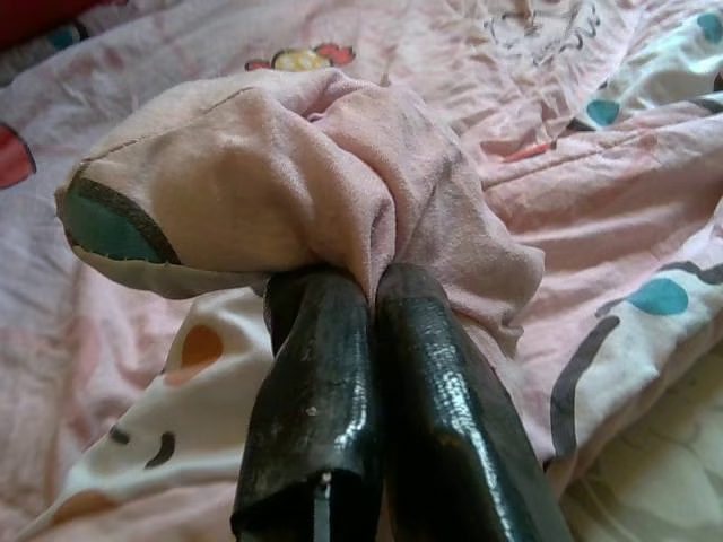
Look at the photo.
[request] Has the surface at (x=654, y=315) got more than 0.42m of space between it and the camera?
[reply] No
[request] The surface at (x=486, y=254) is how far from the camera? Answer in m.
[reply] Estimated at 0.125m.
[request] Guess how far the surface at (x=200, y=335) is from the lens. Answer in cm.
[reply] The depth is 19.6cm.
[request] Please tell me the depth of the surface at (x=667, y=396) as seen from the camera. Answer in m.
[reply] Depth: 0.241m.
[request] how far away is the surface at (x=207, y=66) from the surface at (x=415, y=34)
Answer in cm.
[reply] 23.9cm or so.
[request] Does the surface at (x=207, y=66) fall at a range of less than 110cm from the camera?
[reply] Yes
